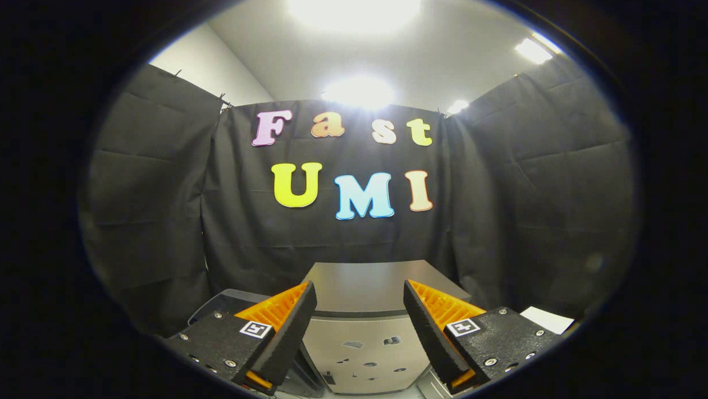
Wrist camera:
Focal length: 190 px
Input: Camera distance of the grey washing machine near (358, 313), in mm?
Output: 280 millimeters
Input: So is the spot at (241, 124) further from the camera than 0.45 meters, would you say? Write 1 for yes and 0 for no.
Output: 1
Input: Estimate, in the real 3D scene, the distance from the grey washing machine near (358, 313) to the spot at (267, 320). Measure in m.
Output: 0.260 meters
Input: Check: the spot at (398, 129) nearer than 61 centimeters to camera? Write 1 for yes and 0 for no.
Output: 0
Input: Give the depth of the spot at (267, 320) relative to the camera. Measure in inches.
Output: 3.1 inches
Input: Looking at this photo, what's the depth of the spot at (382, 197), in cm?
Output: 114.1 centimeters
